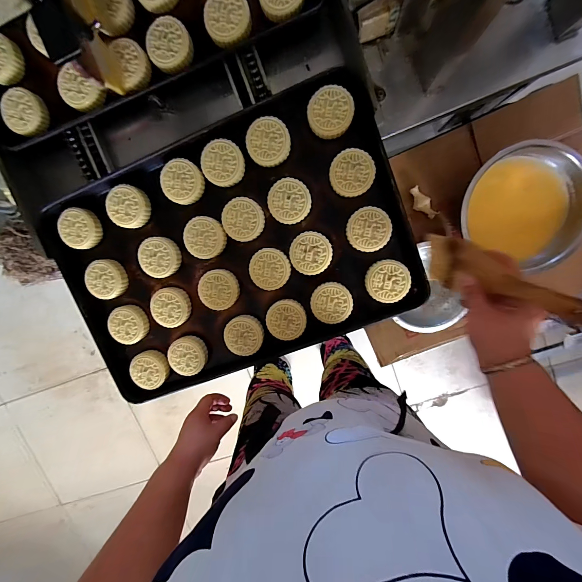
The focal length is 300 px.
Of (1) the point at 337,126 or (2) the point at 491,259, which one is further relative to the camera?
(1) the point at 337,126

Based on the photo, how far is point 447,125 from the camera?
0.62 metres

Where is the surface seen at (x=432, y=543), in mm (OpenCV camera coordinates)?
(87, 155, 182)

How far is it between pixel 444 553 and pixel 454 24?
0.61m

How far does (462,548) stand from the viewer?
177 millimetres

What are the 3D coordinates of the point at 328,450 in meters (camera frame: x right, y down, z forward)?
(0.036, 0.155, 0.287)

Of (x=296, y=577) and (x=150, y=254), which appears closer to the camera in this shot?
(x=296, y=577)

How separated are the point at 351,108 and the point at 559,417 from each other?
48.5 centimetres

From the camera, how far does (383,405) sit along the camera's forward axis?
52.0 cm

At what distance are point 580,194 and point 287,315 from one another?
574 mm

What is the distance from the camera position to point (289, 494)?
0.783 feet

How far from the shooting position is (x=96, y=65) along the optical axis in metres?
0.43

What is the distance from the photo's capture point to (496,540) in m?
0.18

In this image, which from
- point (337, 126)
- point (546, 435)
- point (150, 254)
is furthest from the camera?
point (150, 254)

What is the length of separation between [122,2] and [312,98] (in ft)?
1.09

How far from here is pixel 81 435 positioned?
151.7 cm

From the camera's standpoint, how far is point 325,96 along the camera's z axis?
45.5 cm

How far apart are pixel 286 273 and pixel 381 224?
0.574 ft

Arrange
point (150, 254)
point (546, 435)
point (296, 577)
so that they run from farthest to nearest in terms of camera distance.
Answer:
point (150, 254) → point (546, 435) → point (296, 577)

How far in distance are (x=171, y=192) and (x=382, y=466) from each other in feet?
1.61

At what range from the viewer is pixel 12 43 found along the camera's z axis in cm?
49.5

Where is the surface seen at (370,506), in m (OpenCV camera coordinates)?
(0.057, 0.153, 0.211)

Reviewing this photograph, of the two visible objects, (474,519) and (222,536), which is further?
(222,536)
